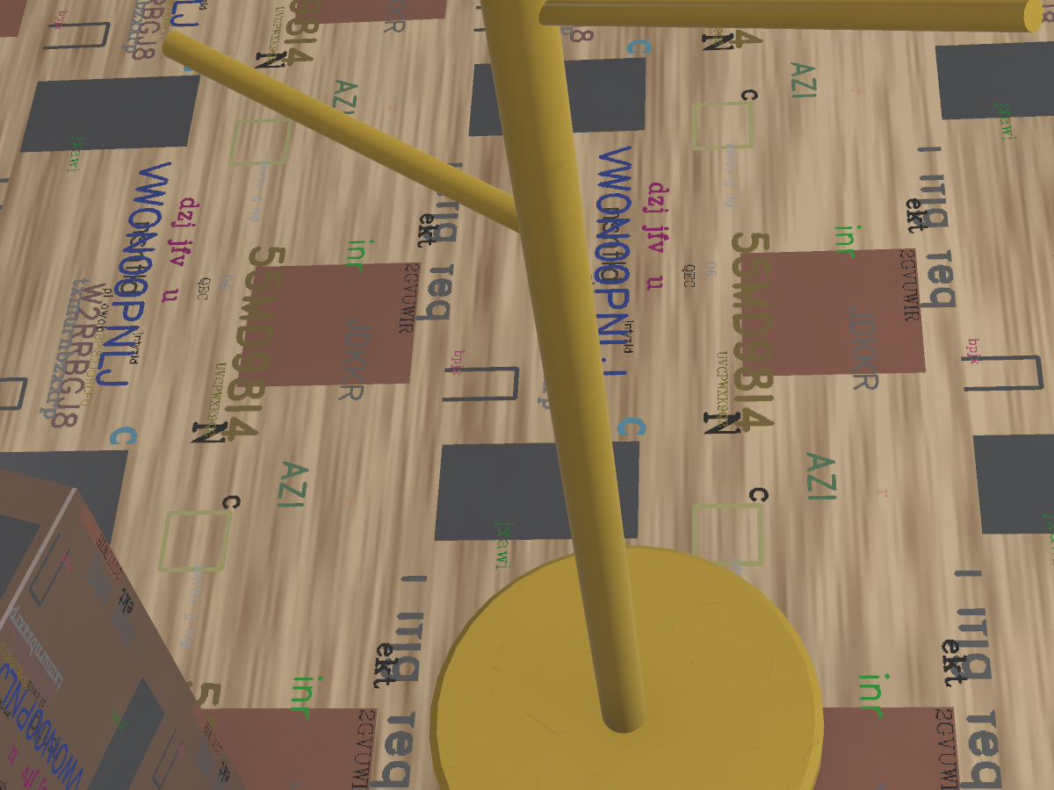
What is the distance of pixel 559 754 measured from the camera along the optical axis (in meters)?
0.657

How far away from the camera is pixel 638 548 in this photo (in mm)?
699

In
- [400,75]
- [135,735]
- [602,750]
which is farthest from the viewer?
[400,75]

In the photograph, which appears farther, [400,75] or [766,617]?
[400,75]

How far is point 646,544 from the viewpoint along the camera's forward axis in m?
0.715

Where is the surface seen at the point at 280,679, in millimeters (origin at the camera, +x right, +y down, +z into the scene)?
(-89, 102, 700)

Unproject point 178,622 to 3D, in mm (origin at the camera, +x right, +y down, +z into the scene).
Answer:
(-128, 84, 717)

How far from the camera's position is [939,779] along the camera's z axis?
2.141 ft

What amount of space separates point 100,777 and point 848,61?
0.458 m

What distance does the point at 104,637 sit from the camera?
0.546 meters

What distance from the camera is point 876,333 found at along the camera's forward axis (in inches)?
29.82

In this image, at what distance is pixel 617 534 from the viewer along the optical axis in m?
0.556

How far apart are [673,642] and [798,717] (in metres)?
0.051

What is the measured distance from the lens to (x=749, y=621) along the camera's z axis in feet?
2.223

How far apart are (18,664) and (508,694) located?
0.213 metres

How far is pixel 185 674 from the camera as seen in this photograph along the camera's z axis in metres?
0.705

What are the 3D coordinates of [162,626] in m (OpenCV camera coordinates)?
(-0.134, 0.085, 0.717)

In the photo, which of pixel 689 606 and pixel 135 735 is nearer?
pixel 135 735

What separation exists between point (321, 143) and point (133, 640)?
0.335 metres

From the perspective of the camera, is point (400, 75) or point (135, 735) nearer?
point (135, 735)

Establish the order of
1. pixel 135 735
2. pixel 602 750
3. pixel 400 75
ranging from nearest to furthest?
pixel 135 735
pixel 602 750
pixel 400 75

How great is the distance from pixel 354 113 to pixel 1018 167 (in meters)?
0.284

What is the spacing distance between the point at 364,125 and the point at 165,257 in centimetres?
36.5
